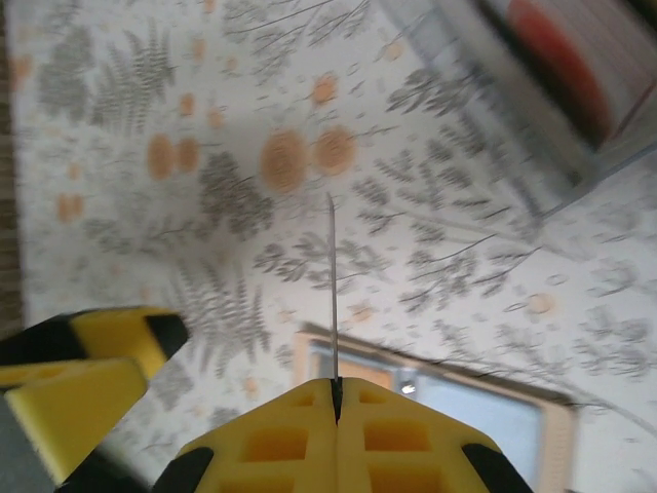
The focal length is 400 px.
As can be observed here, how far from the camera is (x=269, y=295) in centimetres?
28.4

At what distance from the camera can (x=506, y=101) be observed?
18.4 cm

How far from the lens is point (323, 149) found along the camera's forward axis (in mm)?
247

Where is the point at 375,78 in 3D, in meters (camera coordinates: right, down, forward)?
(0.024, -0.093, 0.222)

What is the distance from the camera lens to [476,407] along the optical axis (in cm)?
19.7

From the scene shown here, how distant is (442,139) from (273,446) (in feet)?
0.566

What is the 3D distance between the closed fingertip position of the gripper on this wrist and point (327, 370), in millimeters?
170

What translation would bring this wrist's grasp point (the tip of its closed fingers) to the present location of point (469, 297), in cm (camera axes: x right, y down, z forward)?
(6.8, -1.0, 10.8)

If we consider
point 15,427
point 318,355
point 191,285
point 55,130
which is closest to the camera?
point 15,427

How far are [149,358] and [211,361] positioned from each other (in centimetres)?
11.5

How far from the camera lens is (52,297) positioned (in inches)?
20.43

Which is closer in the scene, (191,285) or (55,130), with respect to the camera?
(191,285)

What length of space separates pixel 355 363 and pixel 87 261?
36.4 centimetres

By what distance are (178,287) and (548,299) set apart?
287 mm

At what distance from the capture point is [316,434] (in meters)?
0.067

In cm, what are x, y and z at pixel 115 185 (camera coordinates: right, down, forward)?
(-21.7, -6.1, 39.9)

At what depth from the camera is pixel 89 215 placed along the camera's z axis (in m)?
0.438

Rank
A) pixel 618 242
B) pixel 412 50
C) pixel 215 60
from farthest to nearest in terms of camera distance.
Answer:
1. pixel 215 60
2. pixel 412 50
3. pixel 618 242

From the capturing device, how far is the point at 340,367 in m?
0.243

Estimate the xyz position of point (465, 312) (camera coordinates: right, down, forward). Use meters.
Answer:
(0.068, 0.034, 0.203)

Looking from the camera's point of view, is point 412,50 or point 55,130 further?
point 55,130

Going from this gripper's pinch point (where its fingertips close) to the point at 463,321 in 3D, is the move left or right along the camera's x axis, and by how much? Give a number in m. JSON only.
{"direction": "right", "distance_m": 0.066}

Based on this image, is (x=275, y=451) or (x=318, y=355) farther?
(x=318, y=355)

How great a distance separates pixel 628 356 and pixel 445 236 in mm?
92

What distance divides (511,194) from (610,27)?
2.94 inches

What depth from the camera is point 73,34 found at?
430mm

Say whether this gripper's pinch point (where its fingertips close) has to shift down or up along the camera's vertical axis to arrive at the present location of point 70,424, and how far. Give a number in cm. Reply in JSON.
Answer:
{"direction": "down", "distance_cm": 2.5}
